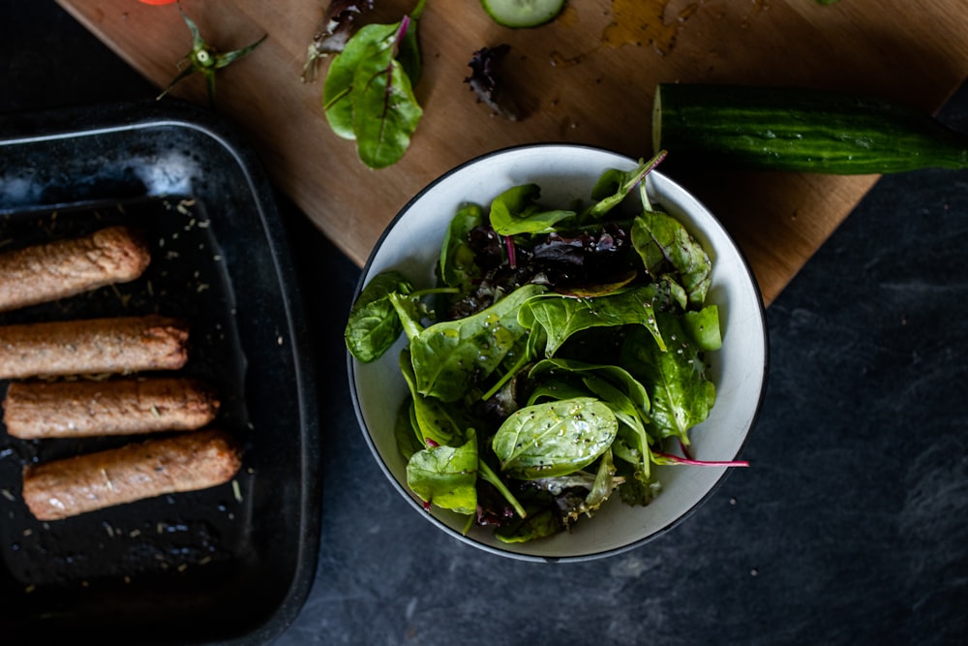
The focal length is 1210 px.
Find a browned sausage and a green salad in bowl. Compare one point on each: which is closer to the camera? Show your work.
Browned sausage: at (130, 474), depth ≈ 63.7 cm
Green salad in bowl: at (555, 351), depth ≈ 49.7 cm
Depths: 49.7 < 63.7
Answer: green salad in bowl
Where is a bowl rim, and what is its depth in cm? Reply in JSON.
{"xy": [508, 552], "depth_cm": 52.0}
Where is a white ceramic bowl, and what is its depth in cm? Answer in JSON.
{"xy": [725, 365], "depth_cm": 54.2}
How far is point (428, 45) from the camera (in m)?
0.591
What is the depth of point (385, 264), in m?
0.542
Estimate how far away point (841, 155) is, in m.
0.553
